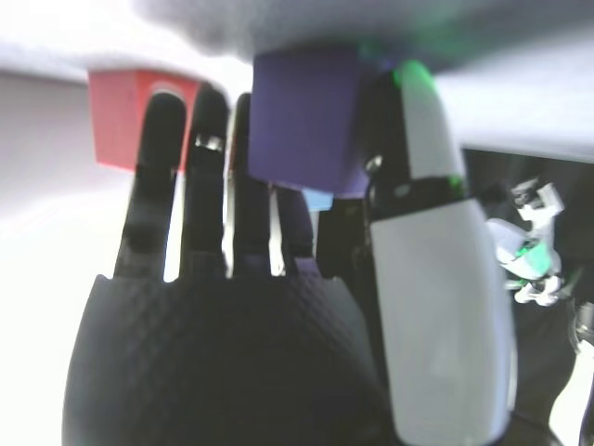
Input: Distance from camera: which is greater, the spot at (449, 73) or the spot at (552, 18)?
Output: The spot at (449, 73)
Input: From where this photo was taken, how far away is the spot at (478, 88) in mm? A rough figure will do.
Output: 132 millimeters
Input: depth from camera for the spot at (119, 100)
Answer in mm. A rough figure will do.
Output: 175 millimeters
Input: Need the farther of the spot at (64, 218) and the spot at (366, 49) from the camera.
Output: The spot at (64, 218)
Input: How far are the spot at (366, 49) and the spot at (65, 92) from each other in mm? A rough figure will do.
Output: 322 millimeters
